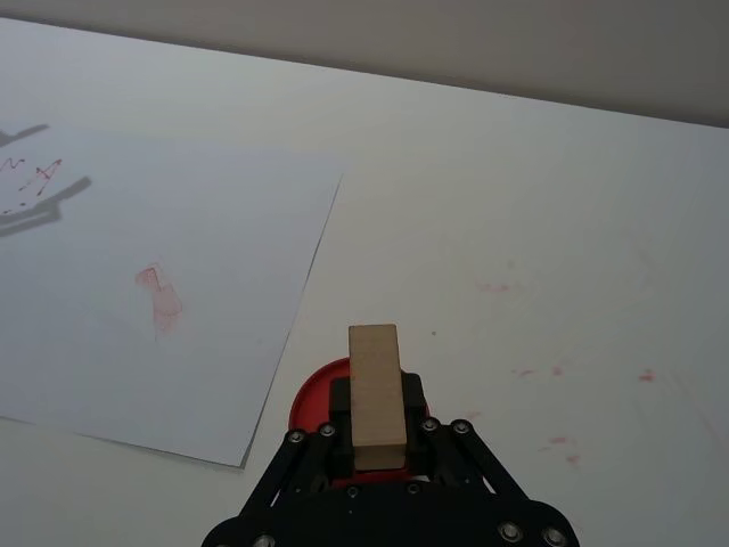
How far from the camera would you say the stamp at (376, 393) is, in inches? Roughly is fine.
6 in
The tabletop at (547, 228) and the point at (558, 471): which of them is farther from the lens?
the tabletop at (547, 228)
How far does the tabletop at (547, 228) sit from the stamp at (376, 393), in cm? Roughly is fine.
17 cm
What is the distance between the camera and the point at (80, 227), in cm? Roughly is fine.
28 cm
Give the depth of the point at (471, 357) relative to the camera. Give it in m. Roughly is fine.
0.22 m
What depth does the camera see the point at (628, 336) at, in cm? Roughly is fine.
23 cm
